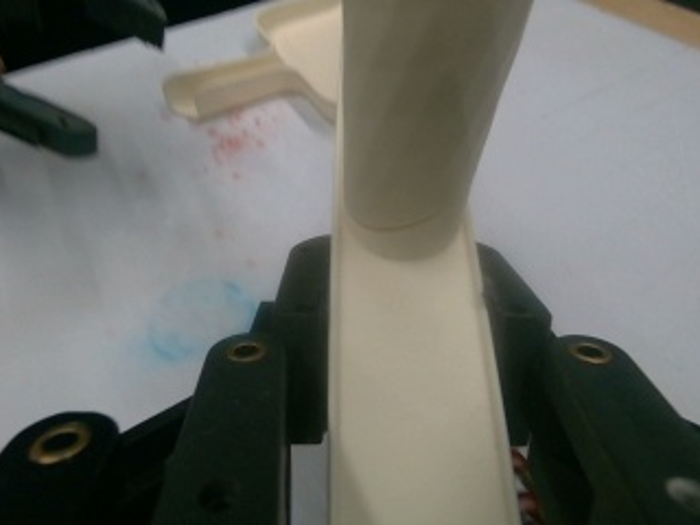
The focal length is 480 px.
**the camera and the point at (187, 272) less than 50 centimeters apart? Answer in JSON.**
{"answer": true}

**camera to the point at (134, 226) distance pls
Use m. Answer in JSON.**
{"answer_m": 0.255}

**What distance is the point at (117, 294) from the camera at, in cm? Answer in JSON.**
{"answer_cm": 22.7}

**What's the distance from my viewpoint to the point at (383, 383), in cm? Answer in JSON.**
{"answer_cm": 7.7}

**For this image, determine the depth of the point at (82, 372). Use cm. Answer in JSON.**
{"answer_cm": 20.1}

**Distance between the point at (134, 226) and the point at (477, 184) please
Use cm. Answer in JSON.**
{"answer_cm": 18.8}

